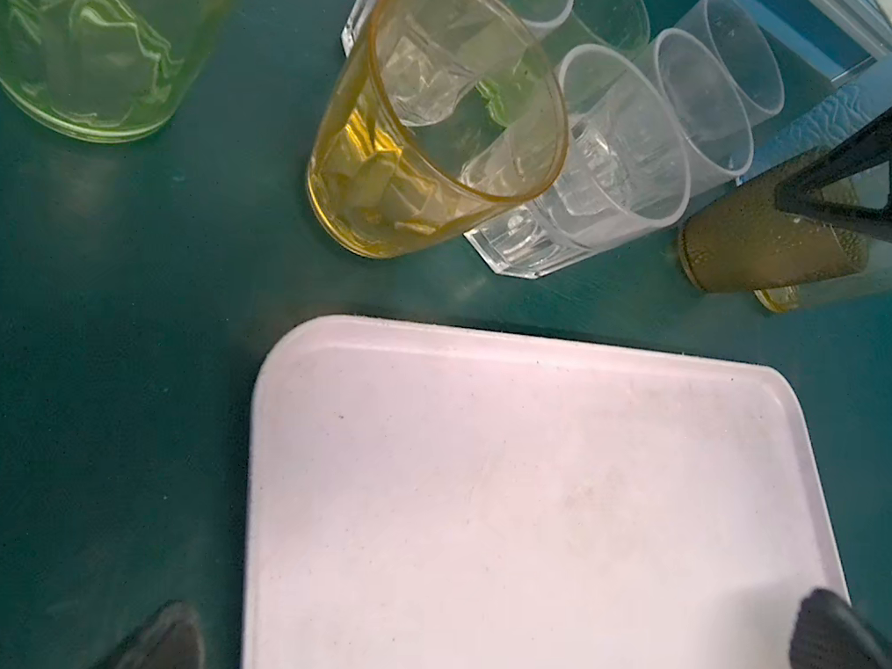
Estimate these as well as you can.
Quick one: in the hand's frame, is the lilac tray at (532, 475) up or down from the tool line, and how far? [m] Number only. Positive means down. 0.120
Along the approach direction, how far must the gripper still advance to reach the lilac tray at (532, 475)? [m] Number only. 0.142
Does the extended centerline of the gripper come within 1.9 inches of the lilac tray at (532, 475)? no
